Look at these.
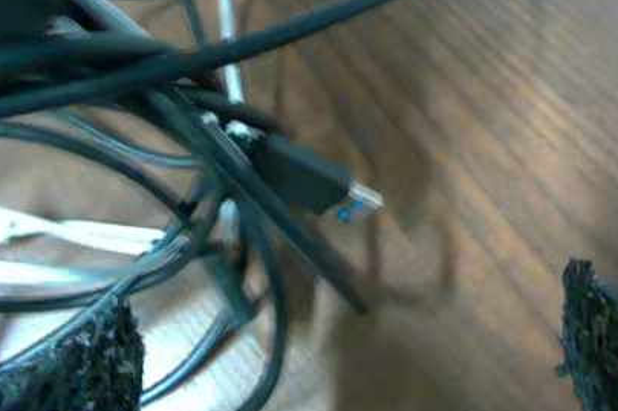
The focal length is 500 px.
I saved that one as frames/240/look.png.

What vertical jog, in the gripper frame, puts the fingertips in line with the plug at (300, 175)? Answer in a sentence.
In gripper coordinates, the vertical delta from the gripper's pointing axis to the plug at (300, 175) is 16 millimetres up.
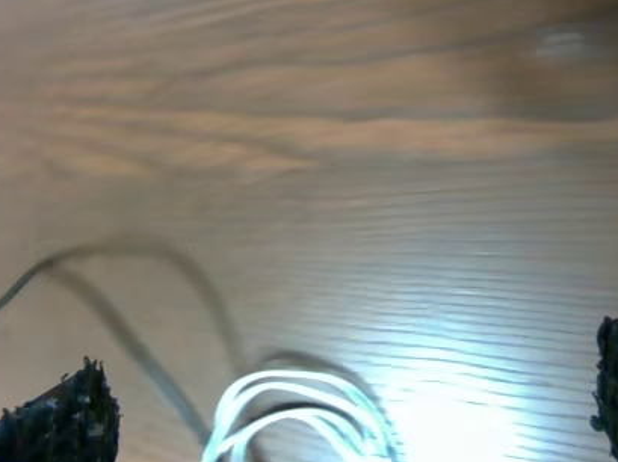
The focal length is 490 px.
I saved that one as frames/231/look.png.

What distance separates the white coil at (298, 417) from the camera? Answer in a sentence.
Looking through the camera, the white coil at (298, 417) is about 249 millimetres away.
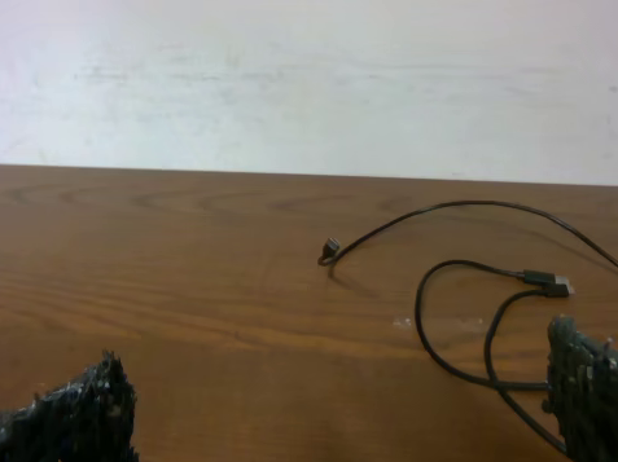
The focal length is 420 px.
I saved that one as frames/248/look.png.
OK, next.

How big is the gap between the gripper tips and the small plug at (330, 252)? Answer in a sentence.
Right now, the small plug at (330, 252) is 350 millimetres from the gripper tips.
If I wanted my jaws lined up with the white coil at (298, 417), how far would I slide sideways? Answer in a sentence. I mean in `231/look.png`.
Laterally, the white coil at (298, 417) lies away from the gripper tips by 21 millimetres to the left.
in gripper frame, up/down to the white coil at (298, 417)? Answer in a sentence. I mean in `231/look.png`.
The up/down offset of the white coil at (298, 417) from the tool axis, in the tool frame, is 124 millimetres down.
